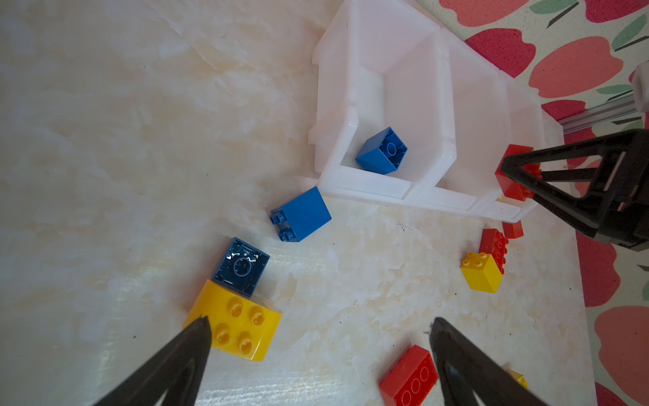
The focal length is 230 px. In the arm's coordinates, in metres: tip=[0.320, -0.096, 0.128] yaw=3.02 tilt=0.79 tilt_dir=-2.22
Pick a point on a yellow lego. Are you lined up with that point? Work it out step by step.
Yellow lego: pixel (244, 323)
Spot straight below the gripper: (255, 286)
Error right in the picture ~ -0.014 m
Error up in the picture ~ -0.016 m
Picture right, in the arm's axes = (cos(yaw), sin(yaw)) = (cos(3.02), sin(3.02)) = (-0.993, 0.121)
Picture up, in the arm's axes = (-sin(yaw), cos(yaw)) = (-0.121, -0.993)
Move = error right * picture right + error up * picture up = -0.014 * (-0.993, 0.121) + (-0.016) * (-0.121, -0.993) = (0.016, 0.014) m
Target = tip + move = (0.320, -0.096) + (0.016, 0.014) = (0.336, -0.082) m
Distance to move = sqrt(0.016**2 + 0.014**2) = 0.021 m
Lined up (within 0.02 m)? 0.021 >= 0.02, so no
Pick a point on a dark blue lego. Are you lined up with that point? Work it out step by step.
Dark blue lego: pixel (242, 265)
Spot straight below the gripper: (255, 286)
Error right in the picture ~ -0.014 m
Error up in the picture ~ 0.018 m
Picture right, in the arm's axes = (cos(yaw), sin(yaw)) = (cos(3.02), sin(3.02)) = (-0.993, 0.121)
Picture up, in the arm's axes = (-sin(yaw), cos(yaw)) = (-0.121, -0.993)
Move = error right * picture right + error up * picture up = -0.014 * (-0.993, 0.121) + 0.018 * (-0.121, -0.993) = (0.012, -0.020) m
Target = tip + move = (0.320, -0.096) + (0.012, -0.020) = (0.332, -0.116) m
Distance to move = sqrt(0.012**2 + (-0.020)**2) = 0.023 m
Lined up (within 0.02 m)? 0.023 >= 0.02, so no
